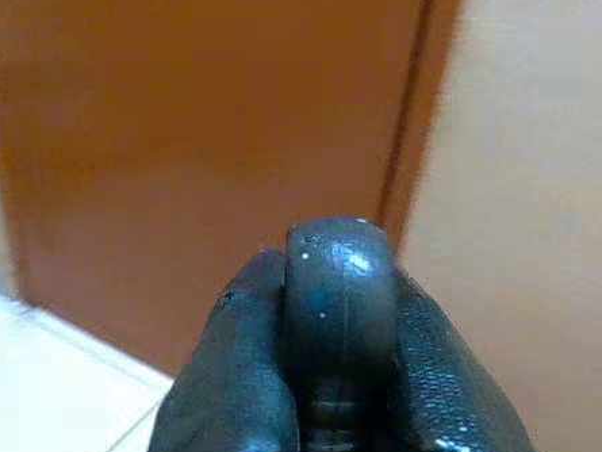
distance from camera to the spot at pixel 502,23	55.9 centimetres.
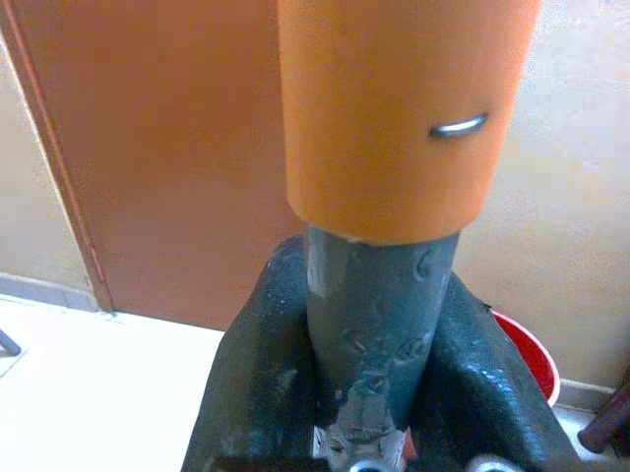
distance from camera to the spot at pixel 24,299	105.7 centimetres.
